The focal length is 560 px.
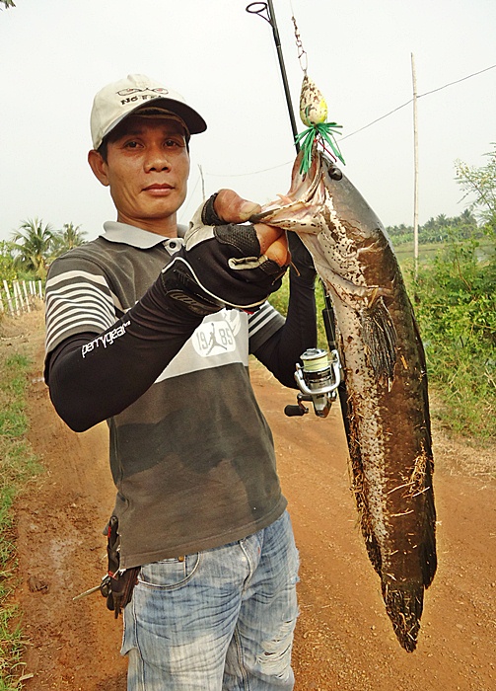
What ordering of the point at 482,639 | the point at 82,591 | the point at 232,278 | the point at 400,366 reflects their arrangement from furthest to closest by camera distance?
the point at 82,591 → the point at 482,639 → the point at 400,366 → the point at 232,278

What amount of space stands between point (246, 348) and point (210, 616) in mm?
994

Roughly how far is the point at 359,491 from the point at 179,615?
0.77 m

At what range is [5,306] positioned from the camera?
26188 mm

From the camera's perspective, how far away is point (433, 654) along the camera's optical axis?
3549mm

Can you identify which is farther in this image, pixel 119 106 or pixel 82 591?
pixel 82 591

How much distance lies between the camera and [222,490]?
2.02m

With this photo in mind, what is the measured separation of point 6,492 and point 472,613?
4545 millimetres

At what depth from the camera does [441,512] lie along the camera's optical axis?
16.4 ft

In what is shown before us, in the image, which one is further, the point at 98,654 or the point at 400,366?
the point at 98,654

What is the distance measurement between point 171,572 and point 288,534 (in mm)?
582

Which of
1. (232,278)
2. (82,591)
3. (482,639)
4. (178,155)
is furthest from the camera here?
(82,591)

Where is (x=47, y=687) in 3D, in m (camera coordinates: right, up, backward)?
(-1.24, -2.12, -3.46)

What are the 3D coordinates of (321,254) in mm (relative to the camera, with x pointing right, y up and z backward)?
(222, 274, -1676)

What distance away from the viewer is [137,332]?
145 cm

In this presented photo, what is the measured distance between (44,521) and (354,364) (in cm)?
460

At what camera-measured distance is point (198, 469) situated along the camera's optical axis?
2.00 meters

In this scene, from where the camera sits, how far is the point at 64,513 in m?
5.61

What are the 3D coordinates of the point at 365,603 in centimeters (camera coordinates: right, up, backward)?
(86, -189, -408)

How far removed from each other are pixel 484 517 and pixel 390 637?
1657 millimetres

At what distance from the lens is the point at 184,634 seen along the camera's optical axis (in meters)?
1.88

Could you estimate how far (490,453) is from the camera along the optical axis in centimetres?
598

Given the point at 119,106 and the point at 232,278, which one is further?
the point at 119,106
